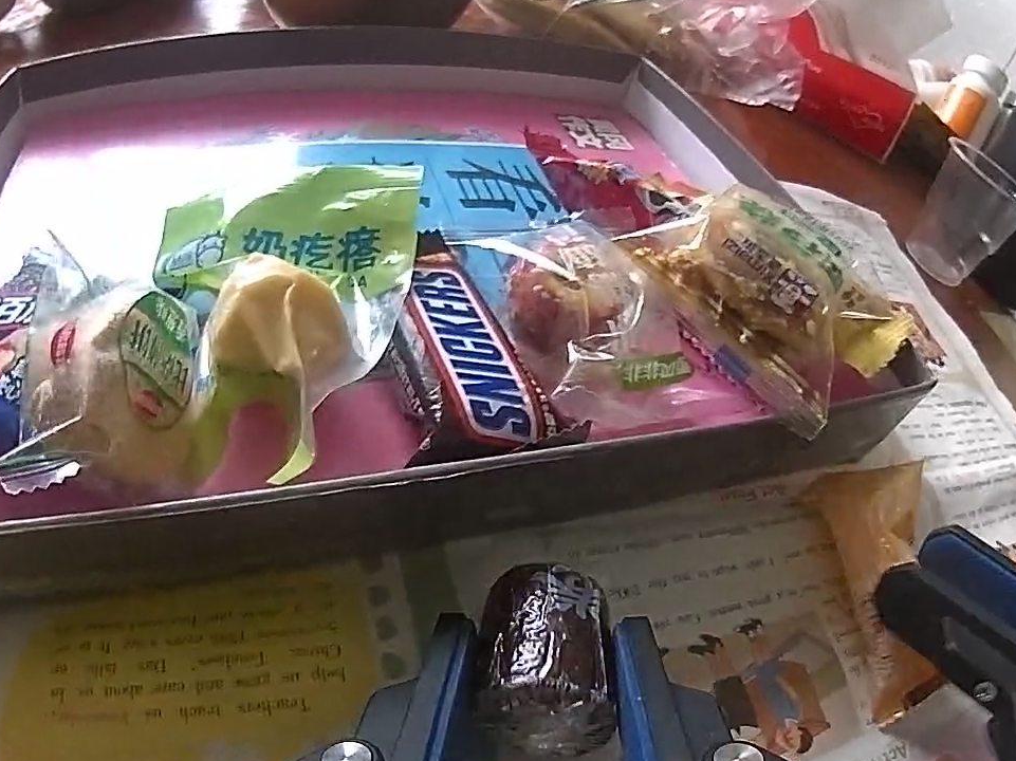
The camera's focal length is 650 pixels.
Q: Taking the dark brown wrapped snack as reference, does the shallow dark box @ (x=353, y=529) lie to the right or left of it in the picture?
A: left
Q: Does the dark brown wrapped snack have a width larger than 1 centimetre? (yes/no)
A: yes
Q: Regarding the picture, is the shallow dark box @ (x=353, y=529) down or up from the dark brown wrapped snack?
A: up
